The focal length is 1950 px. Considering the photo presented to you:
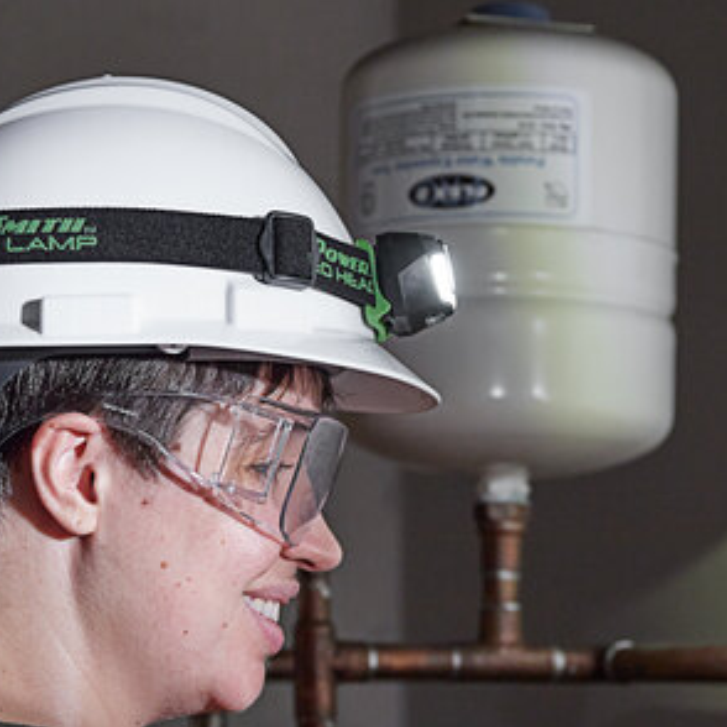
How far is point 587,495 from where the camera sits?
89.8 inches

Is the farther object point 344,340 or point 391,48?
point 391,48

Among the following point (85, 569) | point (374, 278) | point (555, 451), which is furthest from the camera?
point (555, 451)

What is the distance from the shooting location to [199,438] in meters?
0.98

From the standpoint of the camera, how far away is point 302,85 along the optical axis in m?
2.55

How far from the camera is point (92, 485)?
0.95 meters

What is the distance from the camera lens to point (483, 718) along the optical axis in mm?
2408

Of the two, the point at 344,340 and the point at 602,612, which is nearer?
the point at 344,340

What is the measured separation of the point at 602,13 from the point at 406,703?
35.7 inches

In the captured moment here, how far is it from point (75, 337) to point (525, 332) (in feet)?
2.73

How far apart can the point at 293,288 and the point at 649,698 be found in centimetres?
122

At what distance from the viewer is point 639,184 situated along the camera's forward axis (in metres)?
1.81

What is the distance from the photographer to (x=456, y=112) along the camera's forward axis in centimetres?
178

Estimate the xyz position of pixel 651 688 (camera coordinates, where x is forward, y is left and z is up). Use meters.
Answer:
(2.14, -0.32, -0.36)

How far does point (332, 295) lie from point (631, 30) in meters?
1.23

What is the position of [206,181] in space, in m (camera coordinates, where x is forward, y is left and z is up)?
(1.04, 0.08, 0.09)

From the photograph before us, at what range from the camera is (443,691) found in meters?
2.45

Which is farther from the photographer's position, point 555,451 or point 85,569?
point 555,451

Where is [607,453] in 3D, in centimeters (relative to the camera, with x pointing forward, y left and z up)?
(185, -23, -9)

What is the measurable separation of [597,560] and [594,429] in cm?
48

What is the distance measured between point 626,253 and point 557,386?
0.14m

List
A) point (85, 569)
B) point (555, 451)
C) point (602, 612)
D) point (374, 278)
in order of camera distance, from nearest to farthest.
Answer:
1. point (85, 569)
2. point (374, 278)
3. point (555, 451)
4. point (602, 612)

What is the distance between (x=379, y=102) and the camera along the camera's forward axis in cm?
184
